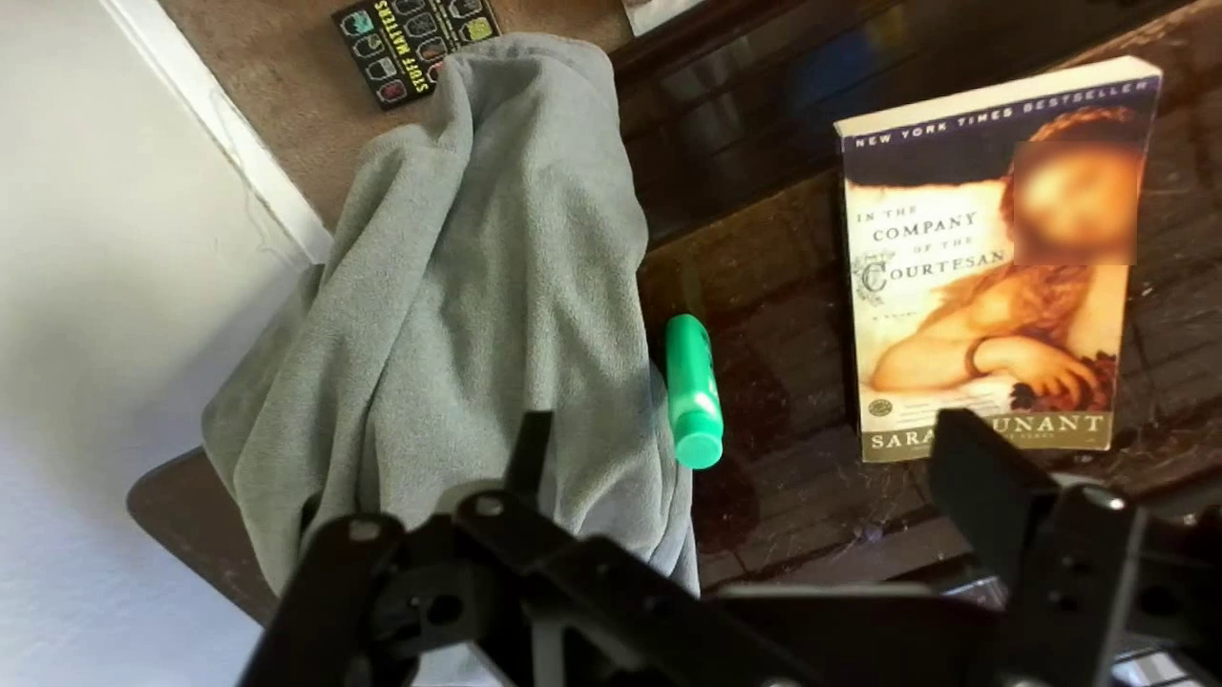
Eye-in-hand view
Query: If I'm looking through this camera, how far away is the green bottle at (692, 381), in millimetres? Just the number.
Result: 342
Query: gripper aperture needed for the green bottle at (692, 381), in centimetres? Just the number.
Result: 2.5
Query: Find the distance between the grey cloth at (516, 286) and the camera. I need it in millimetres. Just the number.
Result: 377
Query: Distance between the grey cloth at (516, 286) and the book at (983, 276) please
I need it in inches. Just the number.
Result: 9.4
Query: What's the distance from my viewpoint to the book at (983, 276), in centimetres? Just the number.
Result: 34.9
